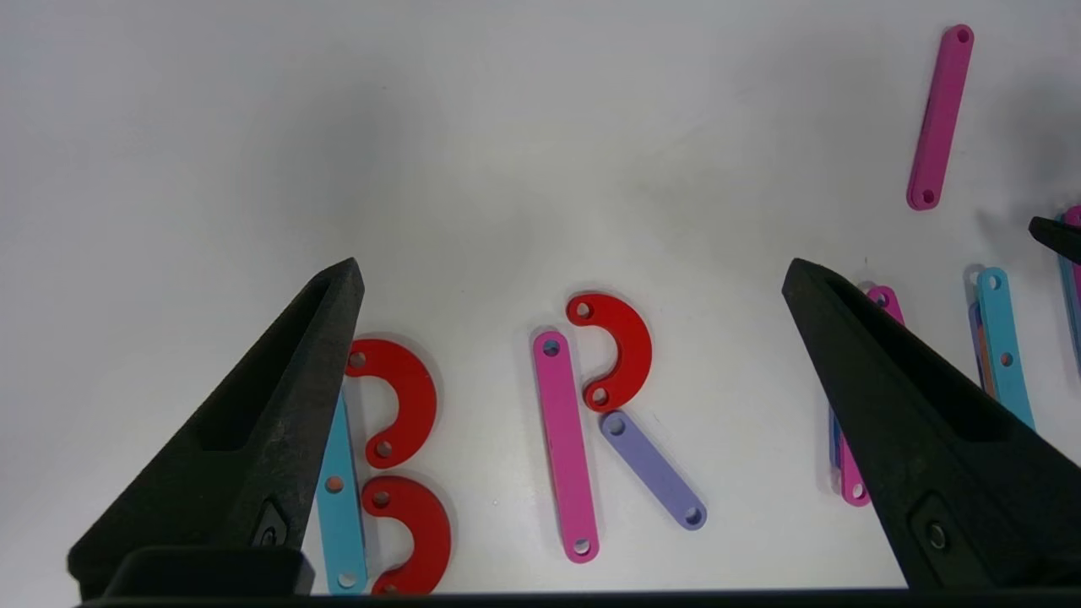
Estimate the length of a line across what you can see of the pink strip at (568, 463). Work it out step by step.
Actual size: about 13.3 cm
Opposite edges: (548, 331), (584, 561)
Apparent size = sqrt((584 - 548)^2 + (561 - 331)^2) = 233 px
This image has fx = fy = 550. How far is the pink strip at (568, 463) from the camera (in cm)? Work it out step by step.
Depth = focal length * actual size / apparent size = 550 * 13.3 / 233 = 31.4 cm
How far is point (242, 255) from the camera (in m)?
0.296
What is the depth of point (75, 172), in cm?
28.7
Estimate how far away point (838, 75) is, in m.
0.351
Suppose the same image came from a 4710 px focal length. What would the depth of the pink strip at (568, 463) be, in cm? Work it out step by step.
Depth = focal length * actual size / apparent size = 4710 * 13.3 / 233 = 268.9 cm
